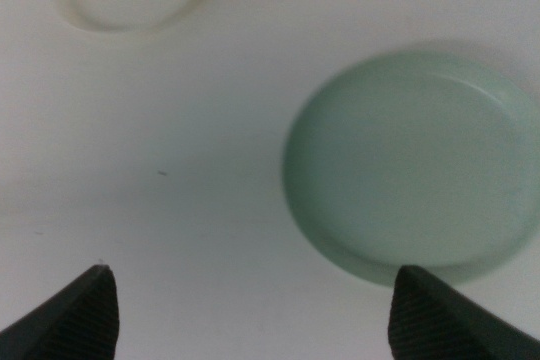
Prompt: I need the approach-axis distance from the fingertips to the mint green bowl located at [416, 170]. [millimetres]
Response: 220 mm

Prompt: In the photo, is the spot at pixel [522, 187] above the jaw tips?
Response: yes

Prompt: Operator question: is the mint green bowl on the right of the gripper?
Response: yes

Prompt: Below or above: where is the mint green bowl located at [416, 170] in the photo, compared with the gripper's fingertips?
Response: above

